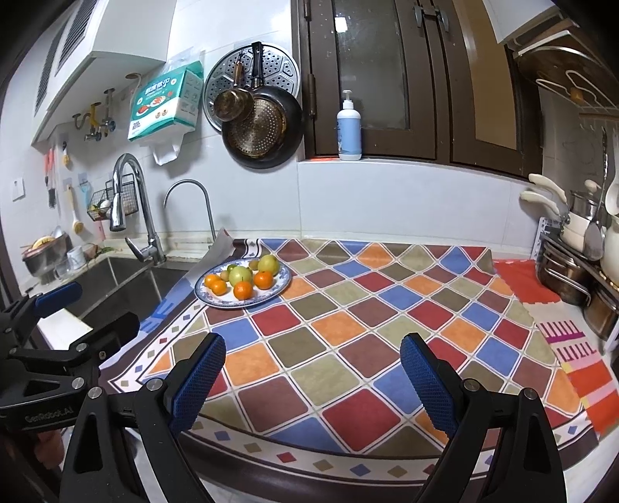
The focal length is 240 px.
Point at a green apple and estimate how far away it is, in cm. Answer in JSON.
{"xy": [239, 273], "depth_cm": 47.6}
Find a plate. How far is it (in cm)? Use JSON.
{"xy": [226, 301], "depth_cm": 44.5}
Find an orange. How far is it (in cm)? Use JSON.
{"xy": [263, 280], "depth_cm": 48.1}
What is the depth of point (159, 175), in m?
0.660
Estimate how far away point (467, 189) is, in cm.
49.7
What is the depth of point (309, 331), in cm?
37.6
